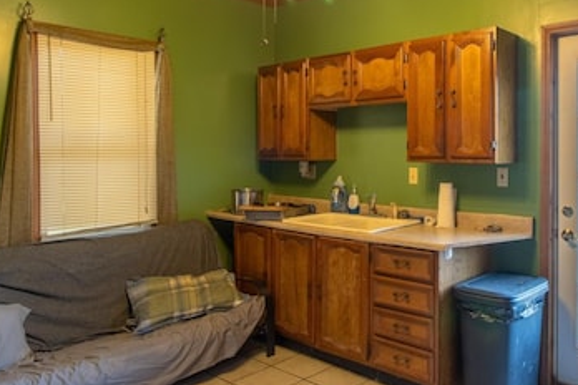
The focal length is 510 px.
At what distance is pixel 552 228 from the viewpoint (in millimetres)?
2784

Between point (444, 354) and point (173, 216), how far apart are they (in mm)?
2212

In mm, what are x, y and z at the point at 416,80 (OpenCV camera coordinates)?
(813, -716, 3105)

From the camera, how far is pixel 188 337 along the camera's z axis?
10.3ft

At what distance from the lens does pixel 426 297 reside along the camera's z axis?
2.76m

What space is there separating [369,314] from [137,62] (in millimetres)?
2411

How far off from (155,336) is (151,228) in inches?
36.7

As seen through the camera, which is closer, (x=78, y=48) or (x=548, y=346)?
(x=548, y=346)

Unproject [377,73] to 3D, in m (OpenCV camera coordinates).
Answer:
(0.61, -0.81, 3.35)

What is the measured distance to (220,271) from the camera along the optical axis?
377 cm

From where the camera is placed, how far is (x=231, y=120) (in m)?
4.35

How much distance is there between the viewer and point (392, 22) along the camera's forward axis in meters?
3.56

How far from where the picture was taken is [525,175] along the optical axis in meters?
2.88

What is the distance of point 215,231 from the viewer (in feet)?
13.9

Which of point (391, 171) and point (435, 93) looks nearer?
point (435, 93)

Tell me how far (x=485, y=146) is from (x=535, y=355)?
1216mm

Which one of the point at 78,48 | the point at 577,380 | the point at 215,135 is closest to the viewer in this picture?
the point at 577,380

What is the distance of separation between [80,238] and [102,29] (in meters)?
1.42

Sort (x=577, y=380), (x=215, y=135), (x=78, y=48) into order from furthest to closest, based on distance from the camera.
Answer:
1. (x=215, y=135)
2. (x=78, y=48)
3. (x=577, y=380)

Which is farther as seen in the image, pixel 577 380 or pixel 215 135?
pixel 215 135

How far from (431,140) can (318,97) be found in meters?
1.06

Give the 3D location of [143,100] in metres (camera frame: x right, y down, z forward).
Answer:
(-1.02, -0.68, 3.89)

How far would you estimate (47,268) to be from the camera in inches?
130
